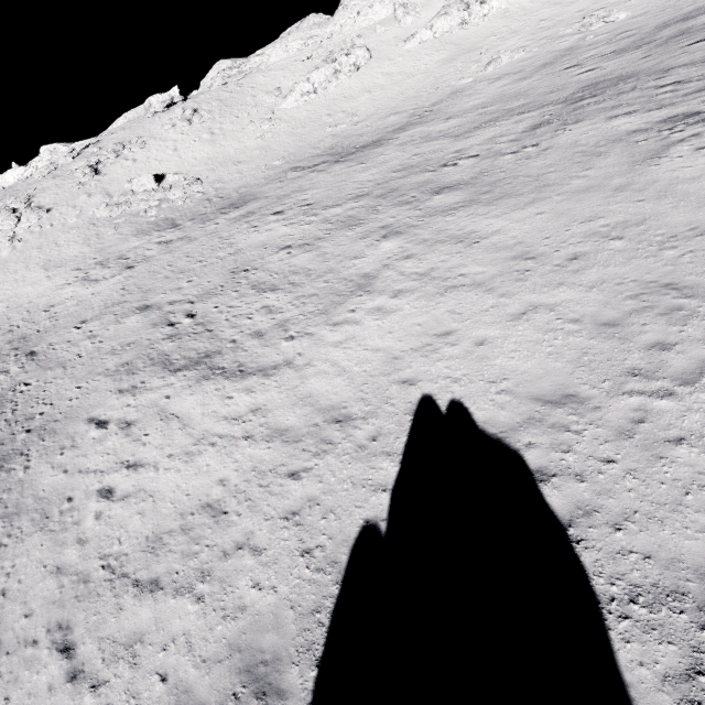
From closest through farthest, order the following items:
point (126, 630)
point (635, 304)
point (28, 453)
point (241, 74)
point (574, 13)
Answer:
1. point (126, 630)
2. point (635, 304)
3. point (28, 453)
4. point (574, 13)
5. point (241, 74)

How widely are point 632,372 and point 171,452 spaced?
42.5ft

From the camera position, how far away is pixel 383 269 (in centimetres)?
1466

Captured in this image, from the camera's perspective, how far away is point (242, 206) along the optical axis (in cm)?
2741

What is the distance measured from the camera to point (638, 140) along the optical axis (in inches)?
547

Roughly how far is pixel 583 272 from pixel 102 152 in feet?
170

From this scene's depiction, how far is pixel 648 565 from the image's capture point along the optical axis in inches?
222

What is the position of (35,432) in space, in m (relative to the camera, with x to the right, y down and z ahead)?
(-12.58, 3.17, 14.00)

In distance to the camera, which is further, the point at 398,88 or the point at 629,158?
the point at 398,88

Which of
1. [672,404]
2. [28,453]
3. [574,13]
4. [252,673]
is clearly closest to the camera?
[252,673]

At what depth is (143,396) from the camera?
13875mm

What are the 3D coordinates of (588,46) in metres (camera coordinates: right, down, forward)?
(18.40, -23.81, 27.45)

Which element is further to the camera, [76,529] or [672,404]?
[76,529]

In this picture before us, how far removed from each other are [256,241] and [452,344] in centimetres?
1491

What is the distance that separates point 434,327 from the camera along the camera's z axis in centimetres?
1153

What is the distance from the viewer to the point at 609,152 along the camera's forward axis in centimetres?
1413

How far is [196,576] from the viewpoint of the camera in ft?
27.3

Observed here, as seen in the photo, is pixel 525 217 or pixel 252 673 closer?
pixel 252 673

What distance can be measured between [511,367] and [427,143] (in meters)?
20.1

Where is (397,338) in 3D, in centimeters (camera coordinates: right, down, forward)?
(150, -46, 1188)

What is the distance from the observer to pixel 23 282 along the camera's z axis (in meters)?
29.3

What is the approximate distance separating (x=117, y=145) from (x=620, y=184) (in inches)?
1952

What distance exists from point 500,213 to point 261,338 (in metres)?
11.0
